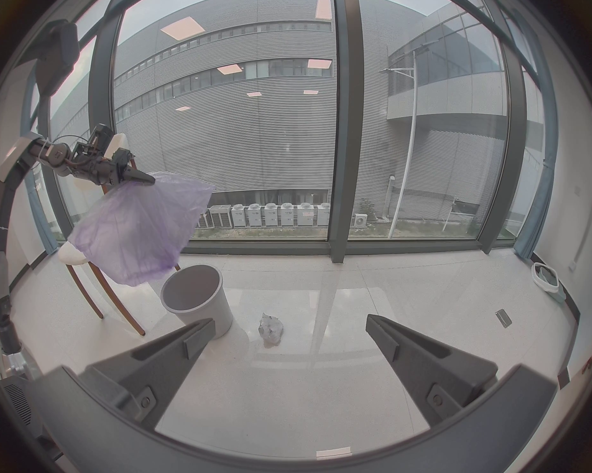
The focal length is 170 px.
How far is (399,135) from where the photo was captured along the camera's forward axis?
0.72 meters

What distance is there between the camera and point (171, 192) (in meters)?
0.31

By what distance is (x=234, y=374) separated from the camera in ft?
1.42

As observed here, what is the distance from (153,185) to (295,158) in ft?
2.22

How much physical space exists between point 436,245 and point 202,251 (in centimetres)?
165.2

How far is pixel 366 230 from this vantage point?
1022 mm

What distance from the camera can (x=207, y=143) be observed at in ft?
2.47

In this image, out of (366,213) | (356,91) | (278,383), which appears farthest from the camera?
(366,213)

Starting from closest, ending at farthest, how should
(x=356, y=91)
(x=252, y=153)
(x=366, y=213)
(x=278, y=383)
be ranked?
1. (x=278, y=383)
2. (x=356, y=91)
3. (x=252, y=153)
4. (x=366, y=213)

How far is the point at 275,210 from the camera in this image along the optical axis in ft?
3.15

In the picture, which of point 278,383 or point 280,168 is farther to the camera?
point 280,168

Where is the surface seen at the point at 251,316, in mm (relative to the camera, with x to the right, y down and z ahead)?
(-186, 337, 642)

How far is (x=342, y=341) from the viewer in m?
0.55

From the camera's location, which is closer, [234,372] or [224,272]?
[234,372]

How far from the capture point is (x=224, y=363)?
46.2cm

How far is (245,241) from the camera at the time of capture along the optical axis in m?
1.03

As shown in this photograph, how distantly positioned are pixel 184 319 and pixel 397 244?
3.935ft

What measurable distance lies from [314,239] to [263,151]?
1.945 ft

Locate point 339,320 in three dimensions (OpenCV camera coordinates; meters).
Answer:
(0.182, 0.345, 0.628)

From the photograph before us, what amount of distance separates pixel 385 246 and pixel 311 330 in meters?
0.72

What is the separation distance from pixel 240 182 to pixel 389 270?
0.98 metres

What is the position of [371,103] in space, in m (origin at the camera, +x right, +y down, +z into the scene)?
(0.380, -0.665, 0.646)
